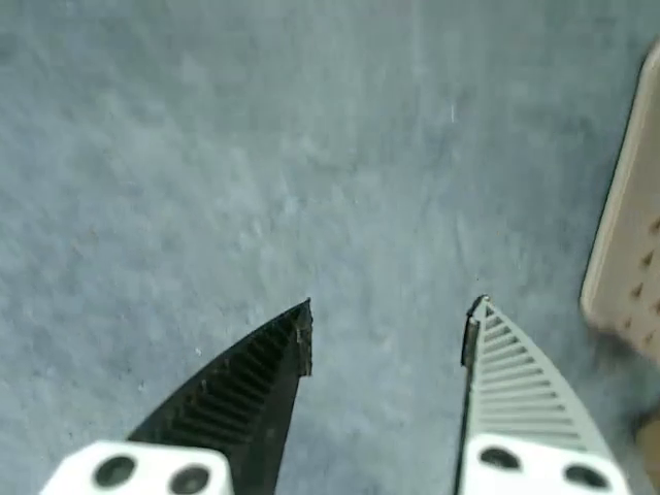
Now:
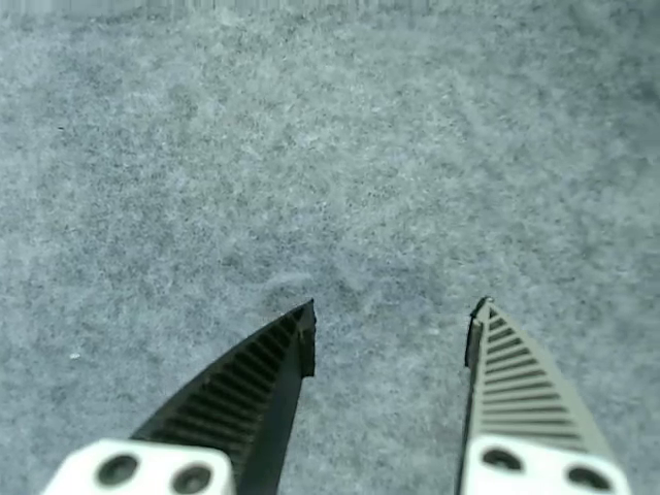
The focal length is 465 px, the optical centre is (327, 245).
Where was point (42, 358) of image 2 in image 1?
[179, 349]
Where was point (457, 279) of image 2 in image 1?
[437, 334]
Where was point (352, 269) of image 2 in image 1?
[377, 321]
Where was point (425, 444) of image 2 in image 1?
[404, 413]
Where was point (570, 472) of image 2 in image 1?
on the gripper
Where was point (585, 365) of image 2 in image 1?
hidden
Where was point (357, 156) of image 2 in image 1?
[390, 254]
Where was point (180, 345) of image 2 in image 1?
hidden
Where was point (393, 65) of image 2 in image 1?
[423, 198]
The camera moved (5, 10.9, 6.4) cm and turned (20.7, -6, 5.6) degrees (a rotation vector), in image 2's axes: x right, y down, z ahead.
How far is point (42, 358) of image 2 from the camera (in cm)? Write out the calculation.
Same point in image 1: (179, 349)
Lens distortion: small
With the camera's turn undone = (179, 349) rotated by (-20.7, 6, -5.6) degrees = (232, 559)
Disparity in y = 559 − 358 = 201 px
Pixels from centre = 559 − 245 = 314 px
Depth = (focal length × move down − pixels from centre × move ahead) / disparity = (465 × 10.9 − 314 × 6.4) / 201 = (5068.5 − 2009.6) / 201 = 3058.9 / 201 = 15.2 cm
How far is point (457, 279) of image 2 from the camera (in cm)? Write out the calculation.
Same point in image 1: (437, 334)
Lens distortion: small
With the camera's turn undone = (437, 334) rotated by (-20.7, 6, -5.6) degrees = (530, 520)
Disparity in y = 520 − 279 = 241 px
Pixels from centre = 520 − 245 = 275 px
Depth = (focal length × move down − pixels from centre × move ahead) / disparity = (465 × 10.9 − 275 × 6.4) / 241 = (5068.5 − 1760) / 241 = 3308.5 / 241 = 13.7 cm
